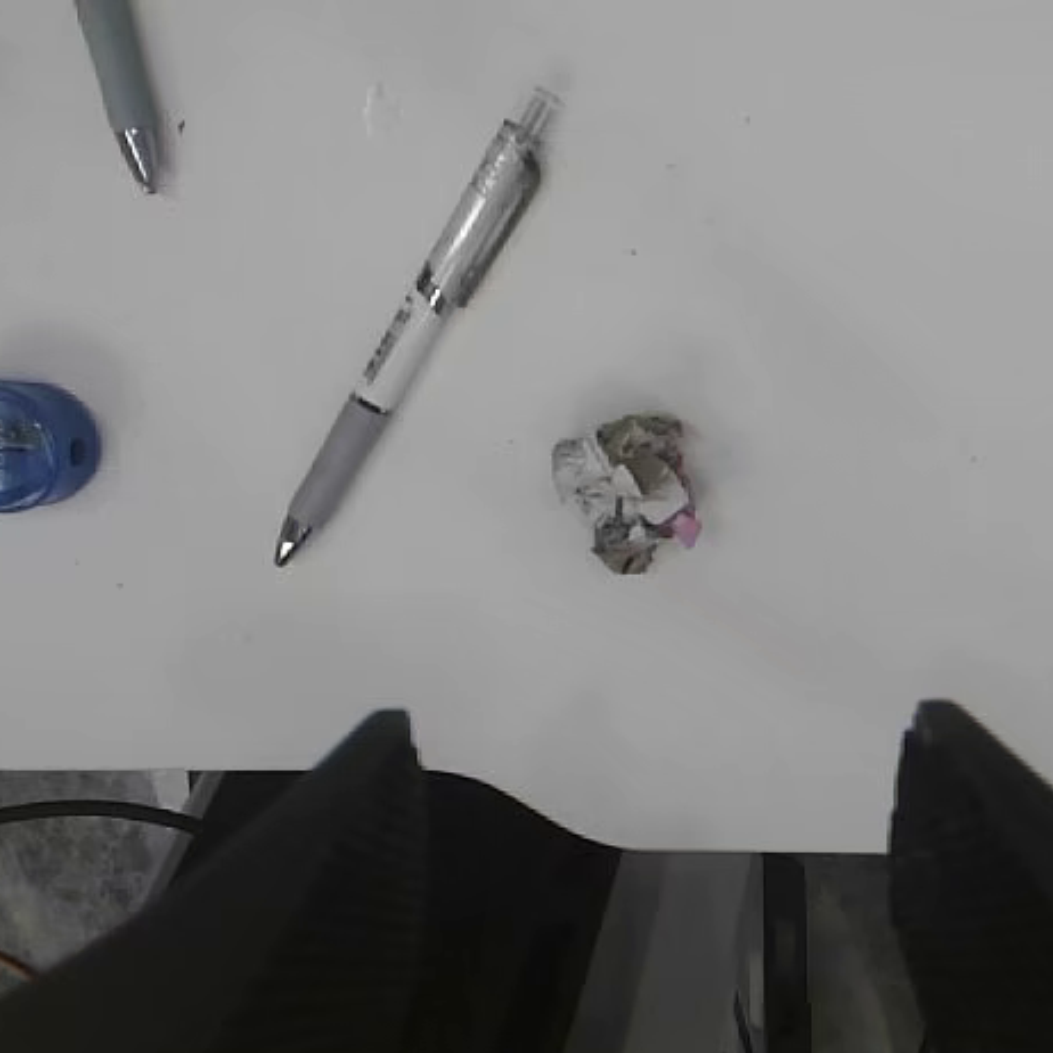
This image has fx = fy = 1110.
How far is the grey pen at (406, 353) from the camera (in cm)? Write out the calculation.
True size ≈ 14.5 cm
Endpoints: (295, 553), (552, 96)
Apparent size = √((552 - 295)² + (553 - 96)²) = 524 px
Distance = focal length × true size / apparent size = 1110 × 14.5 / 524 = 30.7 cm
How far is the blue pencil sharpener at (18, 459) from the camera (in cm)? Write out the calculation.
True size ≈ 3.5 cm
Endpoints: (18, 381), (18, 509)
Apparent size = 509 - 381 = 128 px
Distance = focal length × true size / apparent size = 1110 × 3.5 / 128 = 30.4 cm
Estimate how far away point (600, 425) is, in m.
0.31
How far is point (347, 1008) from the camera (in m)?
0.09
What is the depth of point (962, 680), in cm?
31.1
